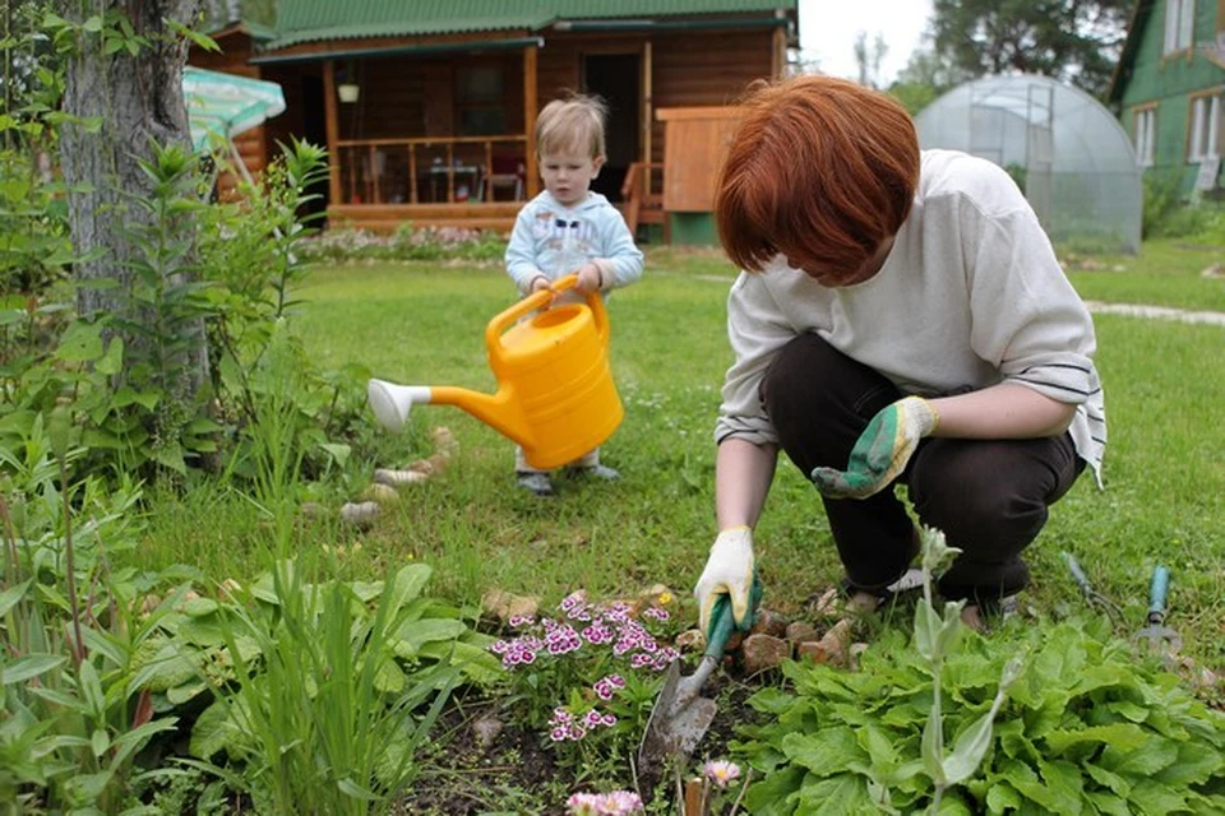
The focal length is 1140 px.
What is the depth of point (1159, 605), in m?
1.917
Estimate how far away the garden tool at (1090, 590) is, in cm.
211.9
